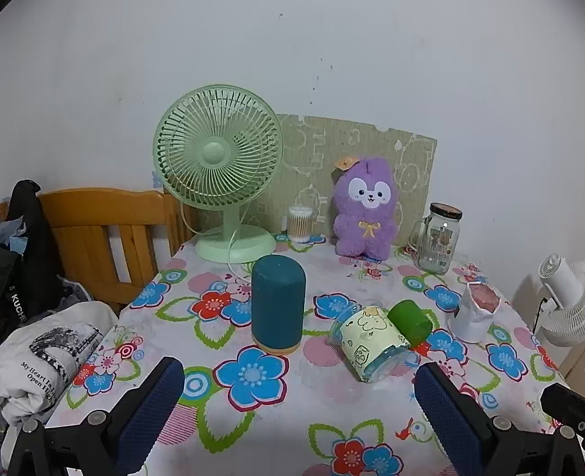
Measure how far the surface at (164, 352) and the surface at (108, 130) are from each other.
62.3 centimetres

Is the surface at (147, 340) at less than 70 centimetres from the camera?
yes

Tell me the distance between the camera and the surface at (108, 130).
58.4 centimetres

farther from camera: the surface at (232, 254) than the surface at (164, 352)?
yes

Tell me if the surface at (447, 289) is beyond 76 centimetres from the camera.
no

